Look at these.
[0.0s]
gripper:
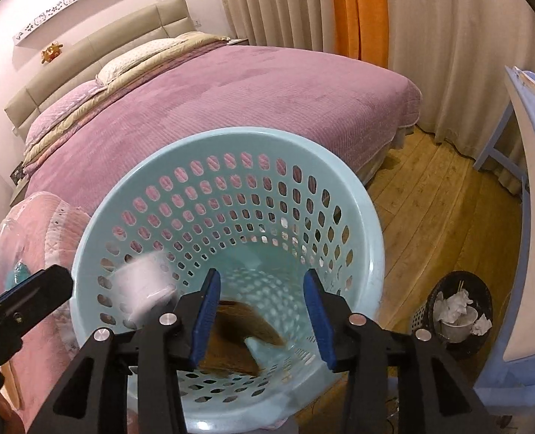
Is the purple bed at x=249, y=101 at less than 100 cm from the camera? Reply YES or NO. YES
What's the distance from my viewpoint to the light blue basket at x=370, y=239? 13.6 cm
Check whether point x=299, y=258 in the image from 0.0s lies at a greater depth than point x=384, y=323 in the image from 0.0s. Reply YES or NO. NO
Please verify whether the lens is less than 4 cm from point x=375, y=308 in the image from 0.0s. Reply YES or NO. NO
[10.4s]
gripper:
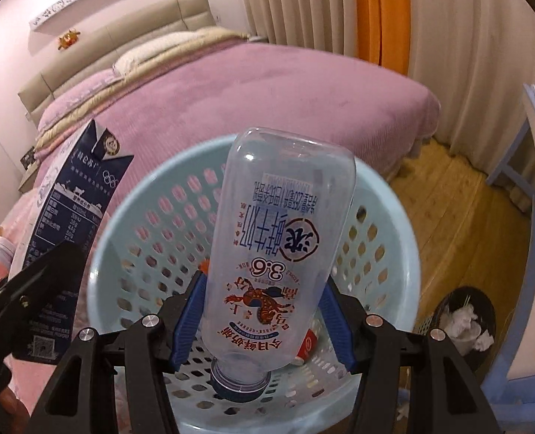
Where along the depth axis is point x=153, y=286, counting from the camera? 22.8 cm
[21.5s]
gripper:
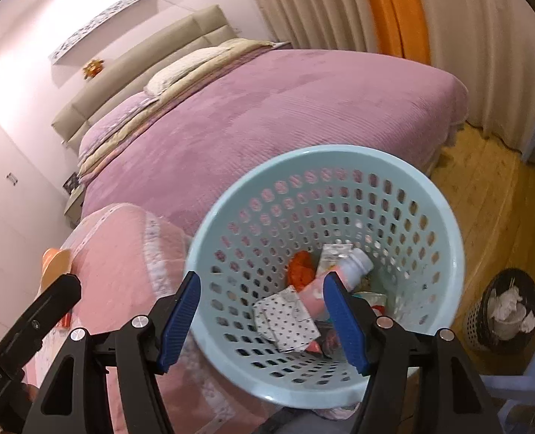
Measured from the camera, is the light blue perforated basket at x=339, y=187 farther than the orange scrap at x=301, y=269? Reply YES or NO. NO
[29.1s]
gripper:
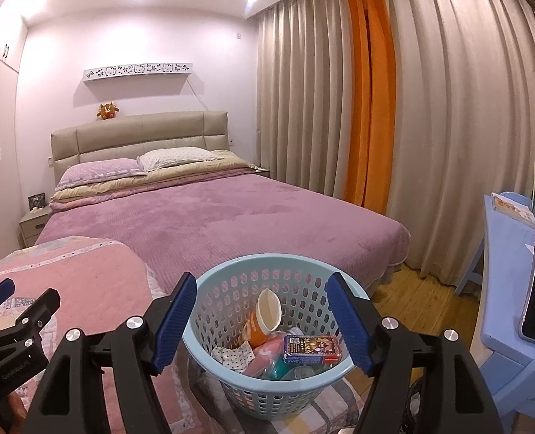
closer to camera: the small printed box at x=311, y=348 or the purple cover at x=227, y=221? the small printed box
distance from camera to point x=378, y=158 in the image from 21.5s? 22.4 cm
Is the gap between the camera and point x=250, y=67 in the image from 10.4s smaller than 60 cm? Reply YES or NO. NO
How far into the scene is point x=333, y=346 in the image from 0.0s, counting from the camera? 6.7 cm
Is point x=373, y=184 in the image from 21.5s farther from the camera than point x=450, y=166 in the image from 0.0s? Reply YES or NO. NO
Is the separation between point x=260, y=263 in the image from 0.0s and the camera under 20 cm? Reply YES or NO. NO
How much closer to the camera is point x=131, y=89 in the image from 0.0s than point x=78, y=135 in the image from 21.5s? 29.9 cm
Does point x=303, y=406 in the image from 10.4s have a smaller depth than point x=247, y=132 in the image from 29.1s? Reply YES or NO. YES
